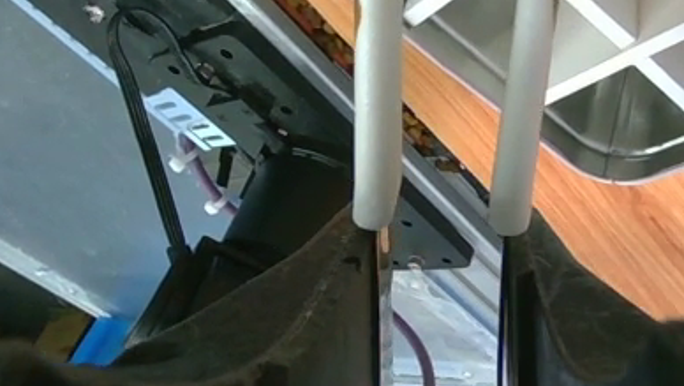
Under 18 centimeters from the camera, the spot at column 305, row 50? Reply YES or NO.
NO.
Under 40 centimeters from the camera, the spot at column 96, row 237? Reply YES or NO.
NO.
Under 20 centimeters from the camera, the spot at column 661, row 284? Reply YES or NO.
NO.
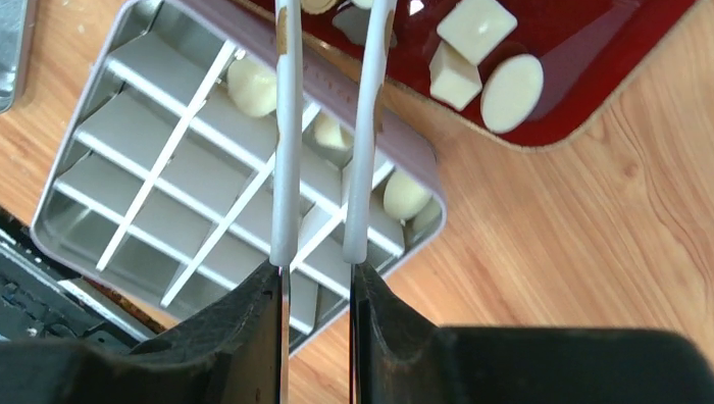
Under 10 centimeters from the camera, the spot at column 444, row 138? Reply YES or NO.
NO.
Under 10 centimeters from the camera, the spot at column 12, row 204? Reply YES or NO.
NO.
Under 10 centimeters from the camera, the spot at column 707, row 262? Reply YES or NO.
NO.
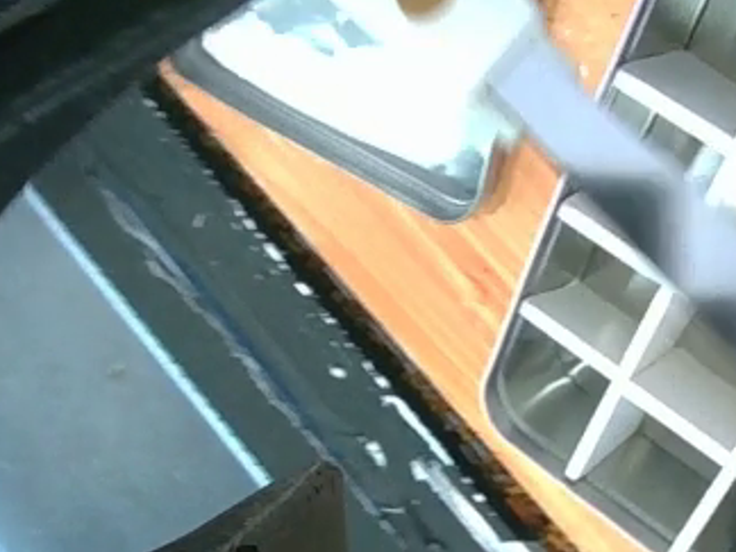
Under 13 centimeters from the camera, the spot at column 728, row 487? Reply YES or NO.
NO.
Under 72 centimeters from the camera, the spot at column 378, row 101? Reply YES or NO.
YES.
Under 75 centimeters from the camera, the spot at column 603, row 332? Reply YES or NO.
YES.
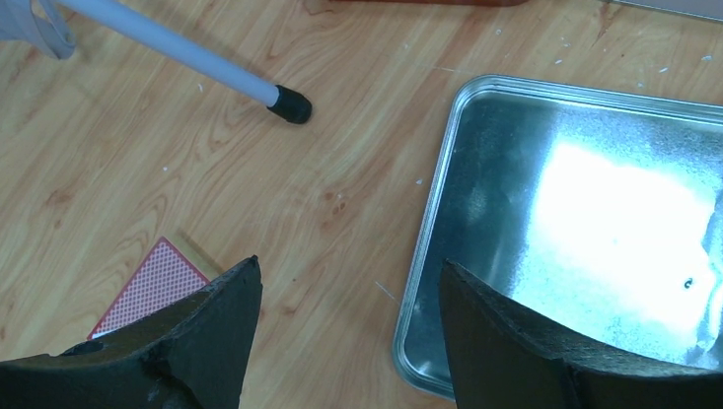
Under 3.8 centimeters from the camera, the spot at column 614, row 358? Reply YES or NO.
NO.
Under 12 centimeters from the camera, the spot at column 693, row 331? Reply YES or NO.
NO.
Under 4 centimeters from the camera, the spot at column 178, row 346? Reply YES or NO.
NO.
